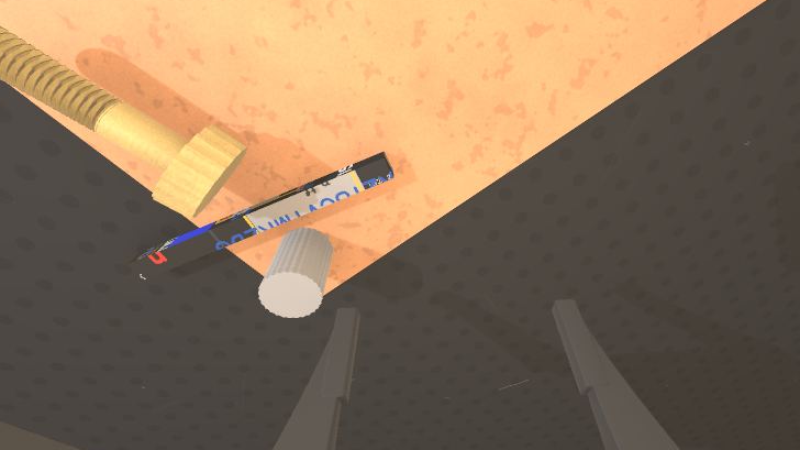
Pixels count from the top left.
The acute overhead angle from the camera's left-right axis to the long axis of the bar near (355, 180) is 24 deg.
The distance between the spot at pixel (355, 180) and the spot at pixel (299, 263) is 35 mm.
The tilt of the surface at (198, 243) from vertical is 90 deg.
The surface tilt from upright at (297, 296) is 90 deg.
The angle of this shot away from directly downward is 31 deg.
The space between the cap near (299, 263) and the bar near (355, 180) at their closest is 7 mm.
